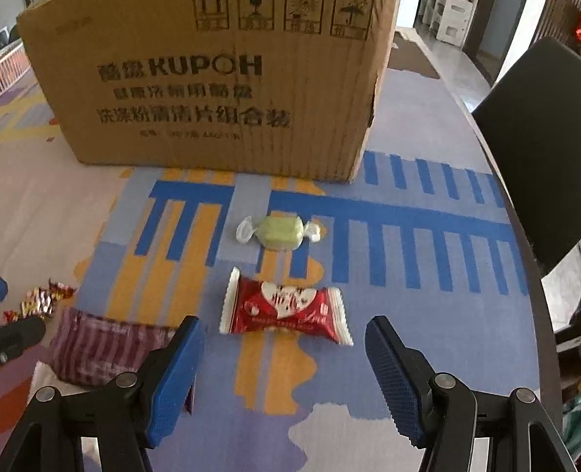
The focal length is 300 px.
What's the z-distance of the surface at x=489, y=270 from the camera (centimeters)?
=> 17.4
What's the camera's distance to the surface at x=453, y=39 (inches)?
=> 95.3
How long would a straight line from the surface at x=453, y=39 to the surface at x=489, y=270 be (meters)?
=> 3.541
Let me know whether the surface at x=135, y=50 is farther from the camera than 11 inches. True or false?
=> False.
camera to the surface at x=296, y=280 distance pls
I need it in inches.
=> 6.6
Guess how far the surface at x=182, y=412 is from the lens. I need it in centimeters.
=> 12.4
